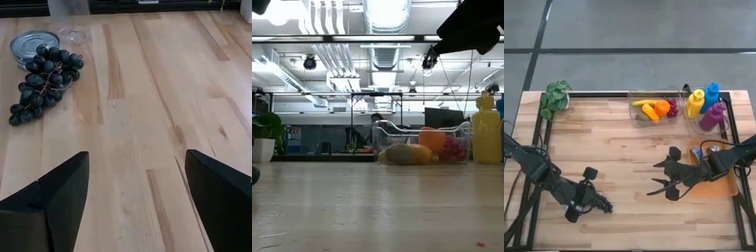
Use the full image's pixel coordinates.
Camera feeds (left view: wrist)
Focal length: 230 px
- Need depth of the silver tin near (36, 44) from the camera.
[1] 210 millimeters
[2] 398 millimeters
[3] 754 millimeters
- 2
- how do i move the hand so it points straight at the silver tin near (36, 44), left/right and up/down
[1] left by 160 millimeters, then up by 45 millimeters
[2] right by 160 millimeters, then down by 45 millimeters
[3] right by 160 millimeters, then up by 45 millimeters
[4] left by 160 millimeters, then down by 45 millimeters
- 1
